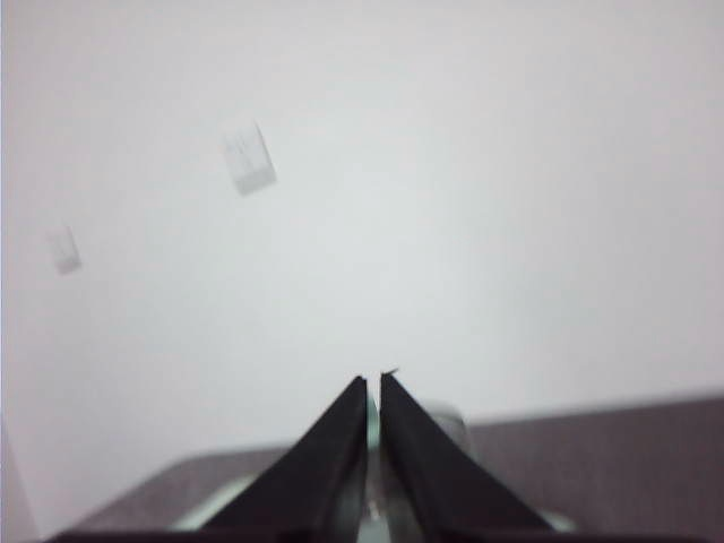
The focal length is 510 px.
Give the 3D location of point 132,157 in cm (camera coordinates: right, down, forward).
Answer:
(-45.4, -21.4, 97.8)

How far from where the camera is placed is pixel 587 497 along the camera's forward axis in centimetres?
50.0

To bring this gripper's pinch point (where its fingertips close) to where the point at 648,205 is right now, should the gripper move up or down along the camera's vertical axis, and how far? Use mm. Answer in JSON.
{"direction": "up", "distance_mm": 112}

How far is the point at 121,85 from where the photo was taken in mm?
963

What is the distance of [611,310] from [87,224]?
98.3 centimetres

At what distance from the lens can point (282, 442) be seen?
0.96m

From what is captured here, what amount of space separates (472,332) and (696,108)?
1.345ft

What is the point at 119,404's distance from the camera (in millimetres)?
1108

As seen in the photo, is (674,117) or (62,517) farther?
(62,517)

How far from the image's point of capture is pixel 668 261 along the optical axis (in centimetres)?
65.3

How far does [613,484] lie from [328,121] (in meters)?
0.63

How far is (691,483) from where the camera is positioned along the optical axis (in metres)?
0.47

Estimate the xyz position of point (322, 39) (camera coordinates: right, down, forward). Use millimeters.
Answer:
(-76, -364, 807)

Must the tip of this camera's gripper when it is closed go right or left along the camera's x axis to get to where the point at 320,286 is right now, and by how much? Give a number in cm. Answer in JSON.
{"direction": "left", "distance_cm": 8.8}

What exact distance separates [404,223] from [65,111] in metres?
0.74

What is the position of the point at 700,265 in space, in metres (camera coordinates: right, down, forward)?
(0.410, -0.006, 0.638)

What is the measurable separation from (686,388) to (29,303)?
129.3 centimetres

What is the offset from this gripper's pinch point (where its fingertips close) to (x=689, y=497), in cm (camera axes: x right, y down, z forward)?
(28.2, 17.2, 32.9)

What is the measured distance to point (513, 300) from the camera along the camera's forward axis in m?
0.75

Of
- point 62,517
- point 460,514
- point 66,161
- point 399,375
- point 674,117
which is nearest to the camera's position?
point 460,514

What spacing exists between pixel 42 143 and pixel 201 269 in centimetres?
45.9

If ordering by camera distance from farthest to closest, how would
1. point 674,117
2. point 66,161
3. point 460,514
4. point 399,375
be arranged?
point 66,161
point 399,375
point 674,117
point 460,514

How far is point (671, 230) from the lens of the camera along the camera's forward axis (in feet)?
2.12

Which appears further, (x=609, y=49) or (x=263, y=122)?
(x=263, y=122)

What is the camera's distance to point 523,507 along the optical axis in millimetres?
71

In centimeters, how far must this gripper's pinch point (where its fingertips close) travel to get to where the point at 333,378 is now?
79.2

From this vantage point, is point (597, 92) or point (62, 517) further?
point (62, 517)
